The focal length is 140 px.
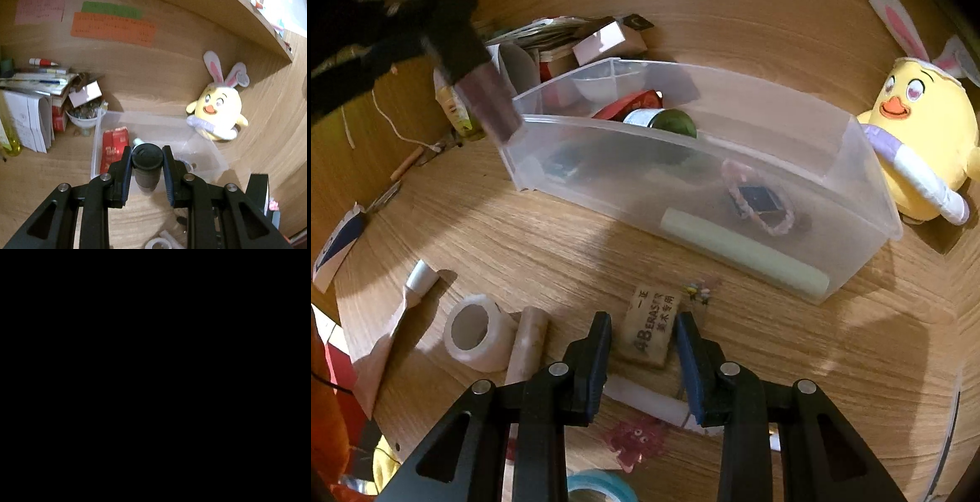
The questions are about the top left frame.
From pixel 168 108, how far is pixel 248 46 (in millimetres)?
369

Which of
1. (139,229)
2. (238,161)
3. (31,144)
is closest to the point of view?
(139,229)

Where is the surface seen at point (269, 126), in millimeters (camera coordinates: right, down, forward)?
(345, 13, 316)

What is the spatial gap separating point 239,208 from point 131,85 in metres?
0.379

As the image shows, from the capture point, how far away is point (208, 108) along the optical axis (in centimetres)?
39.4

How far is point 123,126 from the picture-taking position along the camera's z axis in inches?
12.73

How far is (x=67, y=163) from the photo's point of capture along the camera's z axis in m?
0.243

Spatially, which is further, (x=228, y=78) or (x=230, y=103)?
(x=228, y=78)

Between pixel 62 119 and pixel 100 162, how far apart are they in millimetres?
135

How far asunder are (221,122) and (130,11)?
37.5 cm

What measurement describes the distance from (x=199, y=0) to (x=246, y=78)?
12.09 inches

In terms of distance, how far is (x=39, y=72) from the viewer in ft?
0.700

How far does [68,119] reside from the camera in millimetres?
331

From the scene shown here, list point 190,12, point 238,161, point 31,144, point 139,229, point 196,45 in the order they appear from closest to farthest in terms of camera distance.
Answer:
point 139,229, point 31,144, point 190,12, point 196,45, point 238,161

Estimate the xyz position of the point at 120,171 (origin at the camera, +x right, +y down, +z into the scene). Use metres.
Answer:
(-0.021, 0.030, 0.084)

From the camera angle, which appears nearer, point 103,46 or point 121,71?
point 103,46

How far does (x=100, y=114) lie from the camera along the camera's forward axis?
272 mm

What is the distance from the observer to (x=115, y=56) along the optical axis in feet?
1.039

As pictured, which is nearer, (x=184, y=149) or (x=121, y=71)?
(x=121, y=71)

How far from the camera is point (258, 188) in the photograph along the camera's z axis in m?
0.124

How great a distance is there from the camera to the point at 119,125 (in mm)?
319

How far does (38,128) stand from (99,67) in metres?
0.212

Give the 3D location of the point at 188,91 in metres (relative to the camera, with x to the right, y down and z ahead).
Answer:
(0.117, -0.110, 0.457)
